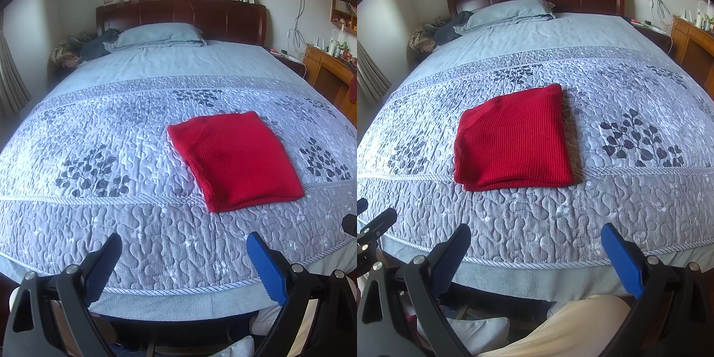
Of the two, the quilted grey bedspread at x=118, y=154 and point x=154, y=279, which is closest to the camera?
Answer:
Point x=154, y=279
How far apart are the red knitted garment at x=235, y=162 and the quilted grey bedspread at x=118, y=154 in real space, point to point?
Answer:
26.4 cm
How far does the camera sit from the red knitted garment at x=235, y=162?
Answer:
31.1 cm
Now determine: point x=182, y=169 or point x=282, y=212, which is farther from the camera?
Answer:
Point x=182, y=169
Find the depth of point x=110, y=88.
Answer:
64.4 cm
